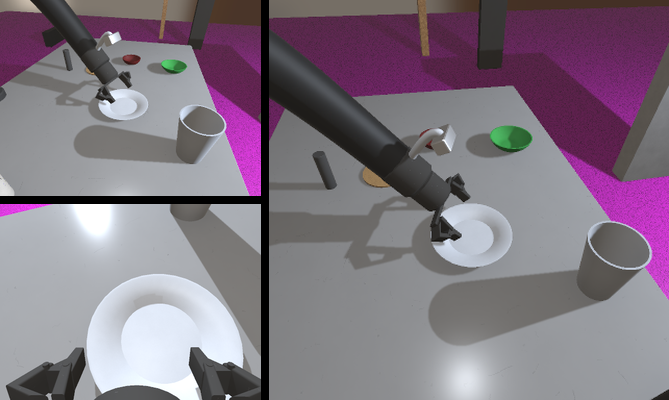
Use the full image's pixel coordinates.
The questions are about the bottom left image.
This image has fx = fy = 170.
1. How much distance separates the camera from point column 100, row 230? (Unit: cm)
25.7
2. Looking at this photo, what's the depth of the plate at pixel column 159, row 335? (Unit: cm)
17.6
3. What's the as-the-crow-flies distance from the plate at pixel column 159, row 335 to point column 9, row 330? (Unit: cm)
16.7
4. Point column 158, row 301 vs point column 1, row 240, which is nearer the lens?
point column 158, row 301
